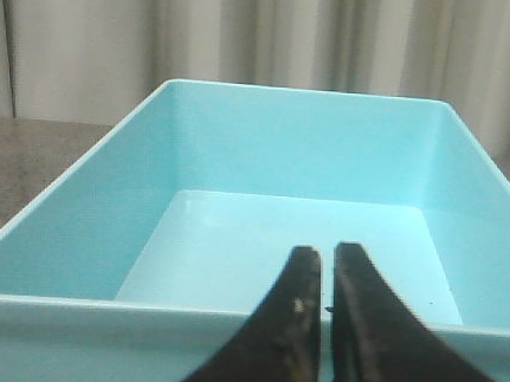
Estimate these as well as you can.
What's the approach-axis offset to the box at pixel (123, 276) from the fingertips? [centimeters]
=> 23.5 cm
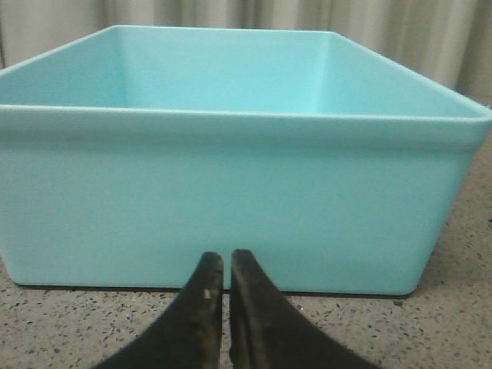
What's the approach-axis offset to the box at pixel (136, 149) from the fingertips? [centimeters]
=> 7.9 cm
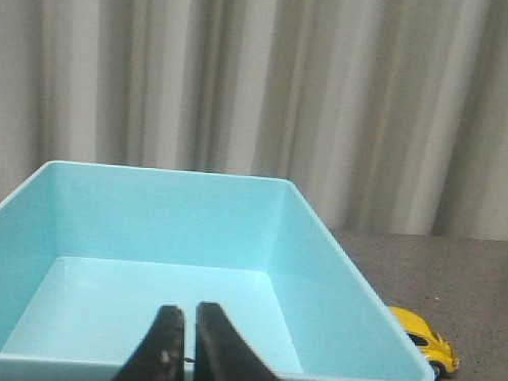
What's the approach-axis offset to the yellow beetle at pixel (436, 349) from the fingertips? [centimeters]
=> 22.9 cm
